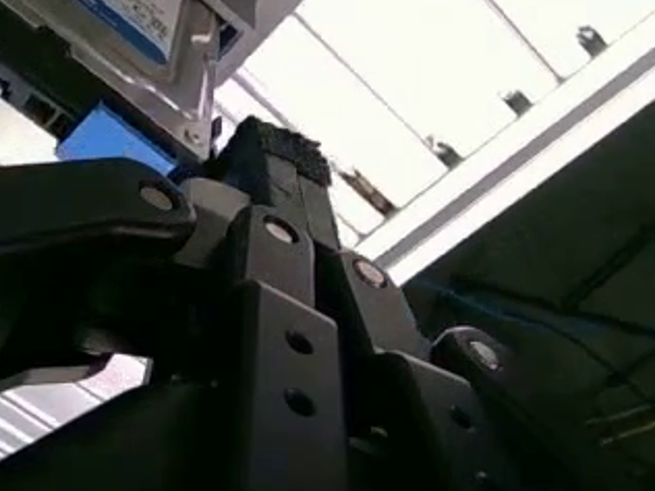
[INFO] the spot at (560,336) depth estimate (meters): 1.56
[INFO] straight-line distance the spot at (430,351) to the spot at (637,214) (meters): 1.41
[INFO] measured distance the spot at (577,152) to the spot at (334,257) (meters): 0.31
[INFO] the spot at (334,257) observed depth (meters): 0.13
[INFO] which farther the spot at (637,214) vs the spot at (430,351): spot at (637,214)
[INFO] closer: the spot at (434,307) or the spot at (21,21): spot at (21,21)
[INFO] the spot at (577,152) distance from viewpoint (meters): 0.41
